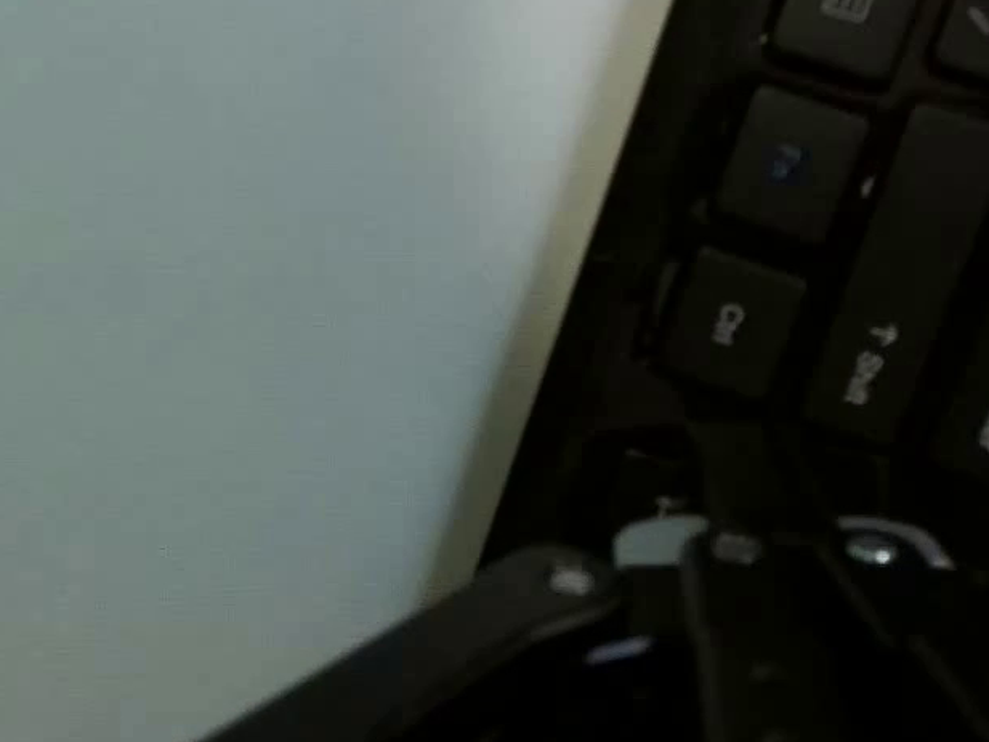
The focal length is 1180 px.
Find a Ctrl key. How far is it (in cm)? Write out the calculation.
Pixel: (730, 324)
Edges: (708, 385), (749, 262)
Apparent span = sqrt((749 - 708)^2 + (385 - 262)^2) = 130 px
Actual span: about 1.9 cm
Depth = focal length * actual span / apparent span = 1180 * 1.9 / 130 = 17.2 cm
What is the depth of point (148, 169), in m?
0.195
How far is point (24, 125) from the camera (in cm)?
19.7
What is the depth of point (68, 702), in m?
0.209
